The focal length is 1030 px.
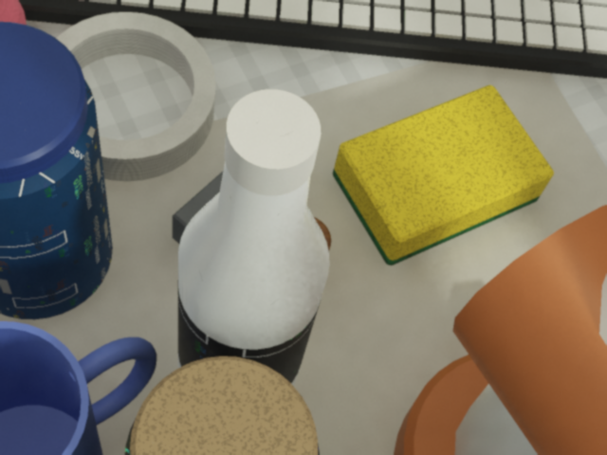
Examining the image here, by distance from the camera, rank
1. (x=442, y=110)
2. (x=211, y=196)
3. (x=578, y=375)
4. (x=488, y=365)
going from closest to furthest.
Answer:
(x=578, y=375) → (x=488, y=365) → (x=211, y=196) → (x=442, y=110)

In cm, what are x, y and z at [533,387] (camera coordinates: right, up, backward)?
(8.0, -5.6, -36.1)

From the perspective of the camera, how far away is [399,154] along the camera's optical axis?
56.6 centimetres

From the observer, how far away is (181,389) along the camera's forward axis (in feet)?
1.23

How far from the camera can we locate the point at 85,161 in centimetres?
43.5

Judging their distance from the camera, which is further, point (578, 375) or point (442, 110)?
point (442, 110)

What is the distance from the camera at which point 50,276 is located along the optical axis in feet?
1.60

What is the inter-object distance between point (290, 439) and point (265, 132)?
0.12 m

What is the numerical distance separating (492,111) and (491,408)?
212 mm

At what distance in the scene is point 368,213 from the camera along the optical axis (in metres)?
0.56

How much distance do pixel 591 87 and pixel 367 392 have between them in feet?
0.82

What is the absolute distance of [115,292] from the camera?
1.786ft

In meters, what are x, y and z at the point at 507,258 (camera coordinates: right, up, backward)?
(0.115, -0.017, -0.580)

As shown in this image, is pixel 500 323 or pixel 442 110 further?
pixel 442 110

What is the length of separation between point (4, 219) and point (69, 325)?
0.12 m

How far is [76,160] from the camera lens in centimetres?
42.7

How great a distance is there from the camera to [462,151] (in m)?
0.57

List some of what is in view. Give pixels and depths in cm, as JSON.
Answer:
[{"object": "mug", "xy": [55, 392], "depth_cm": 48.3}, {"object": "bottle", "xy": [256, 243], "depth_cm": 36.4}]
